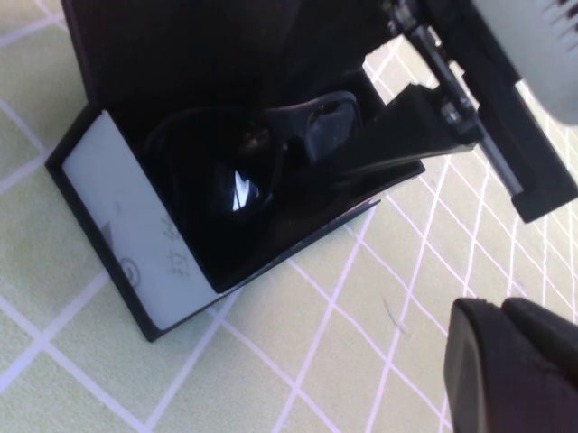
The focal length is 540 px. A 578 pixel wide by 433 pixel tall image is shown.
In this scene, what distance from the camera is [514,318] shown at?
0.098 meters

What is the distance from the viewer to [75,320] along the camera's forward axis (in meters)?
0.155

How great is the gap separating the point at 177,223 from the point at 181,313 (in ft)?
0.091

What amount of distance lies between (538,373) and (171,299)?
108 mm

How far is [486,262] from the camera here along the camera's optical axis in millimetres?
346

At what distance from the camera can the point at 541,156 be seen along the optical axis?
160 millimetres

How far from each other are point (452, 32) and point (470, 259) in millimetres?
205

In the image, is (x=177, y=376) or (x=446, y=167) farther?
(x=446, y=167)

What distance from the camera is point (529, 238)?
0.408 metres

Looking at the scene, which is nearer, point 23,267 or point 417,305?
point 23,267

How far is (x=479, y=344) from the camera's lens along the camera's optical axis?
9.0 centimetres

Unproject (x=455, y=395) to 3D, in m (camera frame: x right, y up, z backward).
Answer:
(0.034, -0.034, -0.109)

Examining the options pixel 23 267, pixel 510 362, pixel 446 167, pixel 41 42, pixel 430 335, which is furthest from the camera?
pixel 446 167

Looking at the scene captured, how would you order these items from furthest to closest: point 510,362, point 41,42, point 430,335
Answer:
point 430,335 → point 41,42 → point 510,362

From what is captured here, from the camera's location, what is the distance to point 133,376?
158 millimetres

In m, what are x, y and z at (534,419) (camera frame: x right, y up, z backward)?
(0.029, -0.023, -0.065)

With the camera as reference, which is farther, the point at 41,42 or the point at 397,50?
the point at 397,50

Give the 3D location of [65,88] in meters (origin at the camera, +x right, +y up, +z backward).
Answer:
(-0.077, 0.047, -0.192)

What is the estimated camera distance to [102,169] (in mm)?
163

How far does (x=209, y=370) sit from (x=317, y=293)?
65 mm

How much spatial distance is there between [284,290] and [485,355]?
131 millimetres

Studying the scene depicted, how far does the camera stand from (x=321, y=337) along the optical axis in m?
0.214

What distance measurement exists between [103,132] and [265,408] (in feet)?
0.334
